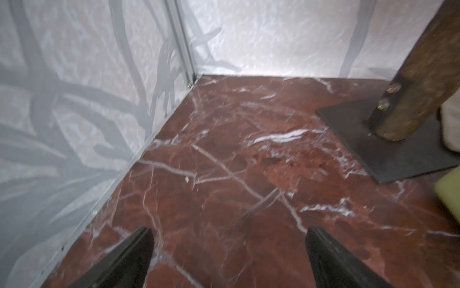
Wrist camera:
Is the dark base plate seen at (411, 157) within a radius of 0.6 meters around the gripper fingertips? Yes.
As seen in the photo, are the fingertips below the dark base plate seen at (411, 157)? Yes.
